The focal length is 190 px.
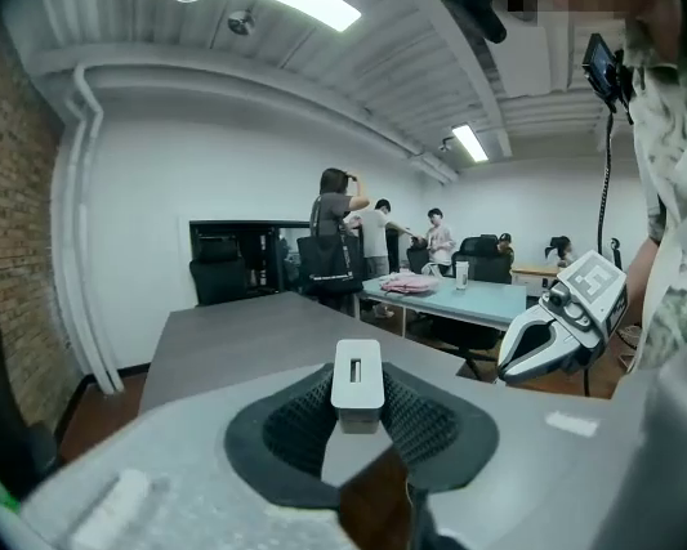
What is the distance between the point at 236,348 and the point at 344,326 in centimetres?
40.9

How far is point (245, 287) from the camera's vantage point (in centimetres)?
162.2

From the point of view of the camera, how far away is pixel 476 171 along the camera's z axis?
3062 millimetres

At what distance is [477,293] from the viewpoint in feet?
3.62

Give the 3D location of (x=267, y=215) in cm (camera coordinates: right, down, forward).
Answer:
(-79.1, -61.3, 190.3)

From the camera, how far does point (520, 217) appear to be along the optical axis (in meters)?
2.63

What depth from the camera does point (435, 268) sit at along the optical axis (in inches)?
84.73

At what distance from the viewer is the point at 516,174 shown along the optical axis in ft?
8.29

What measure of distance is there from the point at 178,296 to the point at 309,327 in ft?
4.42

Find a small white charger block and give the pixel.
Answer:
(357, 379)

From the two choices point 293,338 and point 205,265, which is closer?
point 293,338

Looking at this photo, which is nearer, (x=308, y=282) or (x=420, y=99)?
(x=308, y=282)

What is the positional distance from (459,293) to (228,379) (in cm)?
126.8

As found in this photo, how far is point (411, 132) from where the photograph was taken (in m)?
2.49

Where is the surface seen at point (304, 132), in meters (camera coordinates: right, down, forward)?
(-0.483, -1.734, 2.022)

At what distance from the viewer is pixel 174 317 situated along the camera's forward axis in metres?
0.81

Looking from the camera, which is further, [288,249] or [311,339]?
[288,249]

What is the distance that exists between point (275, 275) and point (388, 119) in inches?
100.70
